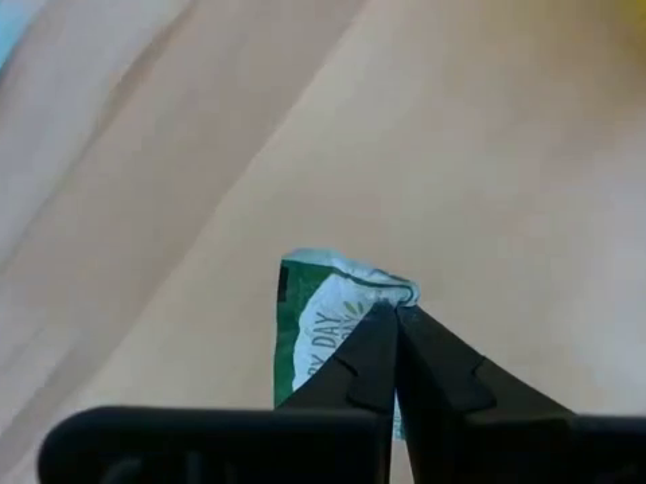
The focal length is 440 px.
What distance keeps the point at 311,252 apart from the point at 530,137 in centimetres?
9.9

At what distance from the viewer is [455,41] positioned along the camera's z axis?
0.541 ft

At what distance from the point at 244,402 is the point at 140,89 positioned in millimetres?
118

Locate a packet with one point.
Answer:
[314, 330]

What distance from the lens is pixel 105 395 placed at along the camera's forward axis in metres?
0.16

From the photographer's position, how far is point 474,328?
173 mm

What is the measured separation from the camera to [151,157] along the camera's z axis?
153mm

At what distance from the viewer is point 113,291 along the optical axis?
15.4cm

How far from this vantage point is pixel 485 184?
0.17m

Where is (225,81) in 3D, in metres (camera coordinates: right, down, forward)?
(-0.034, -0.056, 0.155)

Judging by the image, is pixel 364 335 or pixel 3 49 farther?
pixel 3 49

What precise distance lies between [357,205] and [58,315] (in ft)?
0.37

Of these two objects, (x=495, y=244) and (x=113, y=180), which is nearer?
(x=113, y=180)

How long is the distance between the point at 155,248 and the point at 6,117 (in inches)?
2.48

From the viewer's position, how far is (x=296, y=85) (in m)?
0.16

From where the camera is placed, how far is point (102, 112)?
0.492 feet

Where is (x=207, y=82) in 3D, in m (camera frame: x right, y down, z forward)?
(-0.040, -0.056, 0.154)

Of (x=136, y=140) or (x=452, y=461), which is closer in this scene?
(x=452, y=461)
